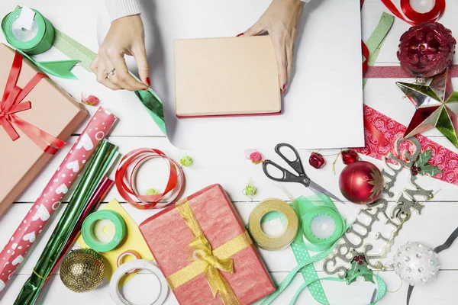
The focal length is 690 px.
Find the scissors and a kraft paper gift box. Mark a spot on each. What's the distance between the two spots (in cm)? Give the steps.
Scissors: at (297, 169), depth ~ 119.5 cm
Kraft paper gift box: at (226, 77), depth ~ 115.3 cm
Offset across the image ~ 19.8 cm
Depth offset = 119.5 - 115.3 = 4.2 cm
Total distance = sqrt(offset across the image**2 + depth offset**2) = sqrt(19.8**2 + 4.2**2) = 20.2 cm
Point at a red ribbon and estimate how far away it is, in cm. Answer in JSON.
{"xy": [130, 179], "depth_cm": 119.9}
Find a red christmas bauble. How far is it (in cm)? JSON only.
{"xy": [426, 49], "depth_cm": 115.5}
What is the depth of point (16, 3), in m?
1.215
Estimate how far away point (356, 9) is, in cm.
120.8
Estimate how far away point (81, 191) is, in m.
1.186
